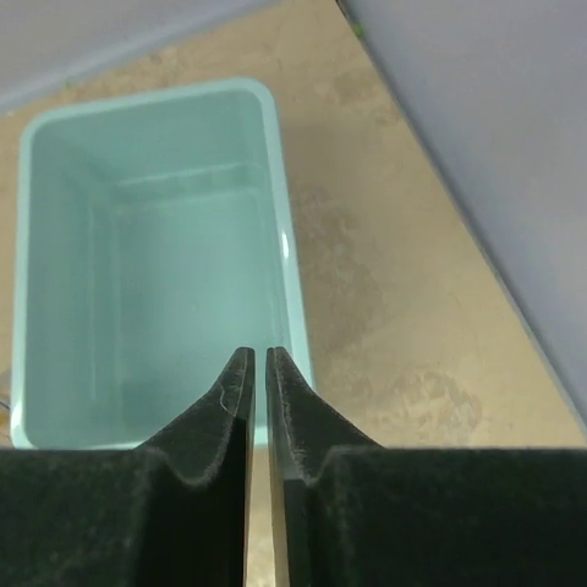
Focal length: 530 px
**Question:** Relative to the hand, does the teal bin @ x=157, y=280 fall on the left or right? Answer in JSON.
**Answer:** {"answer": "left"}

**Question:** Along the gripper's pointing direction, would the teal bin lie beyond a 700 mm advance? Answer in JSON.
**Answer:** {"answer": false}

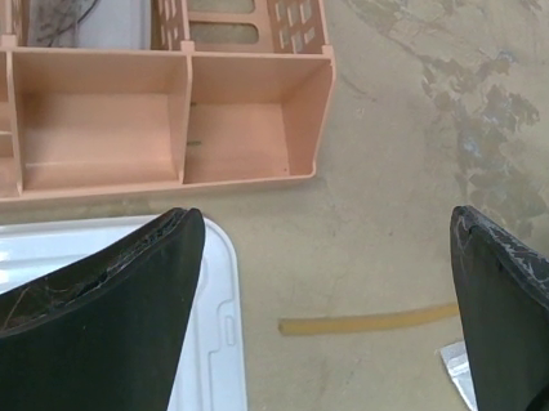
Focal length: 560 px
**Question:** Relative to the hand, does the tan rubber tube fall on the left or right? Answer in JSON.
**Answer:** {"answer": "left"}

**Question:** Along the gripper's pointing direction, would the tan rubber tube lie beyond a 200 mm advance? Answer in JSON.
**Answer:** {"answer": false}

